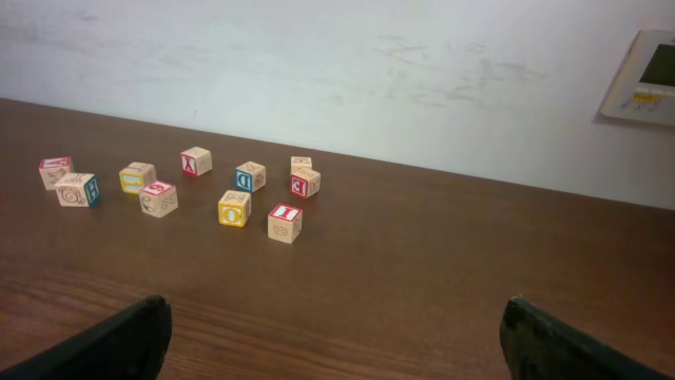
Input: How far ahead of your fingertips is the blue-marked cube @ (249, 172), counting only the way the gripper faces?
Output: roughly 35.9 cm
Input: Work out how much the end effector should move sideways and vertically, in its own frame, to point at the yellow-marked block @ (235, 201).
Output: 11.7 cm left / 10.7 cm down
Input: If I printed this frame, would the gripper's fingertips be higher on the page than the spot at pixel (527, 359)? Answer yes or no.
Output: yes
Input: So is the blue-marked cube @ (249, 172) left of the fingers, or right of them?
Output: left
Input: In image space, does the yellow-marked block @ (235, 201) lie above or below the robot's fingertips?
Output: above
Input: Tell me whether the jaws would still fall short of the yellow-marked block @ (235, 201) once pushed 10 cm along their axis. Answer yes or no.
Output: yes
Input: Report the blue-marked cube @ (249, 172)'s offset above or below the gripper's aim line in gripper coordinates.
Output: 10.1 cm down
